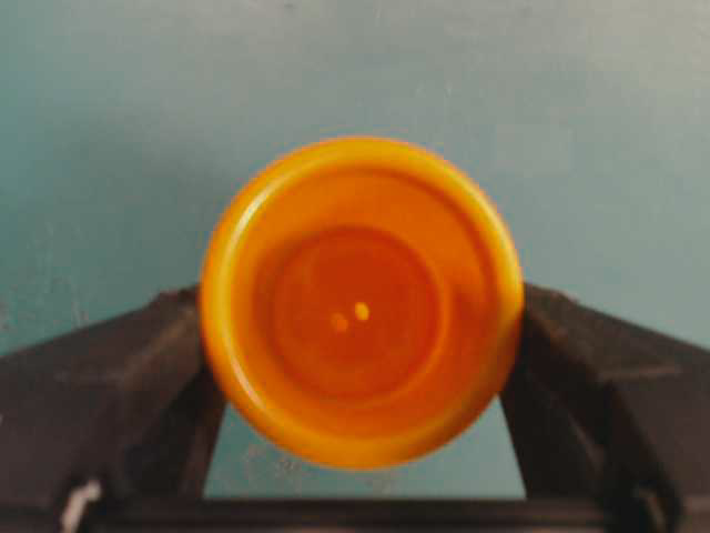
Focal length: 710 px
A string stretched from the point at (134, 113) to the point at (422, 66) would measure 10.2 cm.
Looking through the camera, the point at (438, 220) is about 13.5 cm away.
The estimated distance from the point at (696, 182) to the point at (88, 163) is 21.4 cm.
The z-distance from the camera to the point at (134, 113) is 24.3 cm.
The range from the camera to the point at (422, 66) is 25.1 cm.
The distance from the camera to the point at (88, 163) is 24.0 cm.
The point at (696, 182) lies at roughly 25.2 cm from the camera.
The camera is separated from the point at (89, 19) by 24.6 cm.
